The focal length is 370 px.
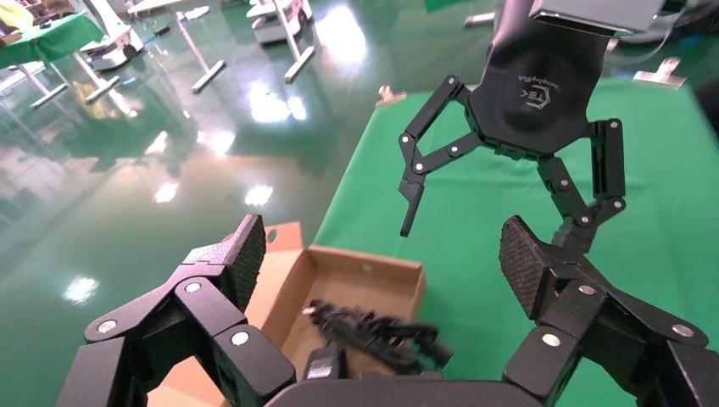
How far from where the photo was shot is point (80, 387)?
73mm

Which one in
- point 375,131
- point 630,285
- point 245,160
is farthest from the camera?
point 245,160

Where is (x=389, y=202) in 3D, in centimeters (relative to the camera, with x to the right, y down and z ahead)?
(5.0, -1.0, 63.6)

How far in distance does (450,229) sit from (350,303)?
18.8 cm

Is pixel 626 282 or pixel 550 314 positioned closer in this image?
pixel 550 314

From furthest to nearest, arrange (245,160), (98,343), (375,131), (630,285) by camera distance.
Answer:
1. (245,160)
2. (375,131)
3. (630,285)
4. (98,343)

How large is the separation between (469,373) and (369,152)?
456 mm

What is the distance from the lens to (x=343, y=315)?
452 millimetres

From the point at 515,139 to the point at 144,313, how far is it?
0.211m

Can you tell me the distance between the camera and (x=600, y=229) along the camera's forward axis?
51.6cm

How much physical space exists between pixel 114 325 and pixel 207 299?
0.88 inches

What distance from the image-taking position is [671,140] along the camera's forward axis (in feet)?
1.911

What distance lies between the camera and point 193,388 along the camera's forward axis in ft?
1.540

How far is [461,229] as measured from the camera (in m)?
0.555

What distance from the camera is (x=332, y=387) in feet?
0.231

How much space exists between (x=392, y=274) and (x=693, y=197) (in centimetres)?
43.5

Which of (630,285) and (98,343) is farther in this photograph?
(630,285)

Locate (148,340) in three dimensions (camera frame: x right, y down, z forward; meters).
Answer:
(-0.055, 0.034, 0.095)

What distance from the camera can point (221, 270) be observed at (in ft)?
0.377

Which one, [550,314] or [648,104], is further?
[648,104]

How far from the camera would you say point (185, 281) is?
0.109 meters

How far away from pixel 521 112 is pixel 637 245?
0.396m

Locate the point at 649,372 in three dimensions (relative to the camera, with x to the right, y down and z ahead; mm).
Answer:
(73, 42, 93)
